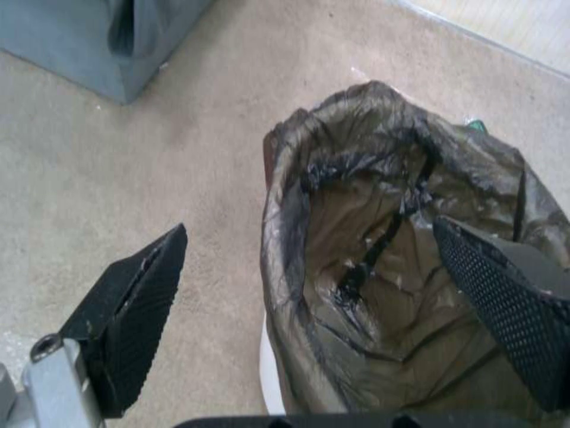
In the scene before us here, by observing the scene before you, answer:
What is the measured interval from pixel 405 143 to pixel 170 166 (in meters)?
0.39

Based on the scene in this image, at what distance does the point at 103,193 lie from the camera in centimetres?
46.2

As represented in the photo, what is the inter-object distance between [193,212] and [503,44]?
1.16 metres

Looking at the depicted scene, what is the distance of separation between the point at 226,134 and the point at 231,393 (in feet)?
1.17

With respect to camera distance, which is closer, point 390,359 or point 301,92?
point 390,359

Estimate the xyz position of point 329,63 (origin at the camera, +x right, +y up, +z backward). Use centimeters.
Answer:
(11.9, 30.2, -74.8)

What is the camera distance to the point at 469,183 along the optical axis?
264 millimetres

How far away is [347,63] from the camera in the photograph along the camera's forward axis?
2.508 ft

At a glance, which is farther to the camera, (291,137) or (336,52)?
(336,52)

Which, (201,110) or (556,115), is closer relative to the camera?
(201,110)

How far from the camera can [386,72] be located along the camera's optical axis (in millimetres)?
781

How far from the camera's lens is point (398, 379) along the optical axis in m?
0.39

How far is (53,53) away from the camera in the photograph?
508 mm

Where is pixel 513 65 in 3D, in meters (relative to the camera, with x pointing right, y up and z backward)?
(0.768, 0.387, -0.956)

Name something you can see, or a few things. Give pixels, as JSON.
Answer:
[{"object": "dark liner", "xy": [369, 172]}]

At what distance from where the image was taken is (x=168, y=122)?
1.815 ft

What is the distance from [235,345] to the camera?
40.2 centimetres

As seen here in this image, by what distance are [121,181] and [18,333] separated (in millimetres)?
204
